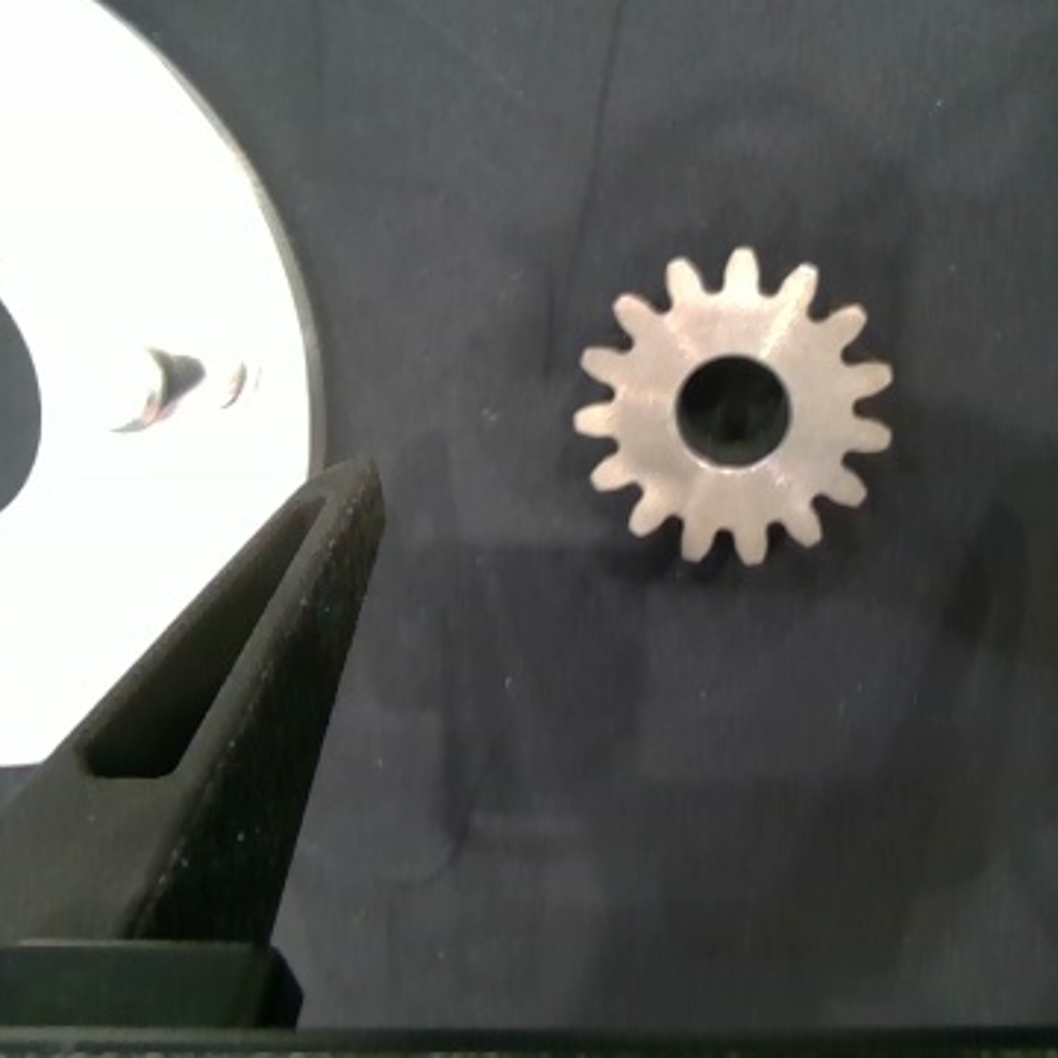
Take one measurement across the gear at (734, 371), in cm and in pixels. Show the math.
True size ≈ 3.7 cm
Endpoints: (726, 532), (741, 250)
Size in the image = √((741 − 726)² + (532 − 250)²) = 282 px
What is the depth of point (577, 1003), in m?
0.186
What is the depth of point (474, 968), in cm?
18.6
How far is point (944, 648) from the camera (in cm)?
15.8
